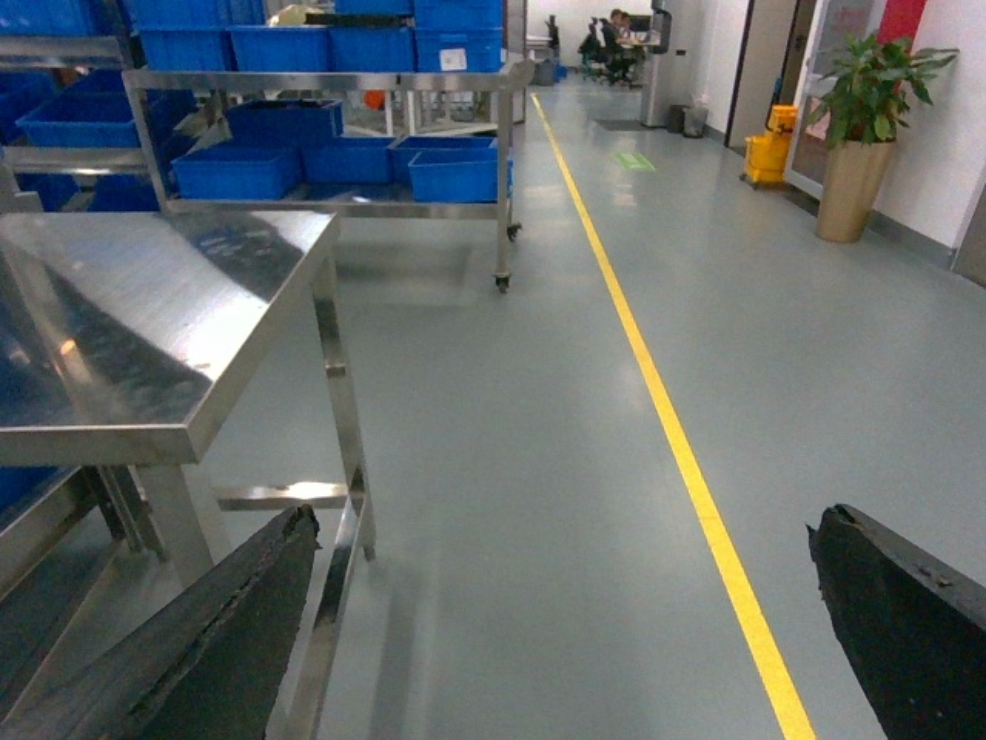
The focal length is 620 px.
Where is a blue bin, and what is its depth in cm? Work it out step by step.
Location: (258, 54)
Endpoints: (234, 49), (330, 49)
Size in the image = 330 - 234 = 96 px
True size ~ 35.6 cm
Depth = focal length * true size / size in the image = 620 * 35.6 / 96 = 229.9 cm
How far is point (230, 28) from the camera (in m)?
2.33
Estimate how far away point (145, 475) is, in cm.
51.2
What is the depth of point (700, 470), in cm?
170.4
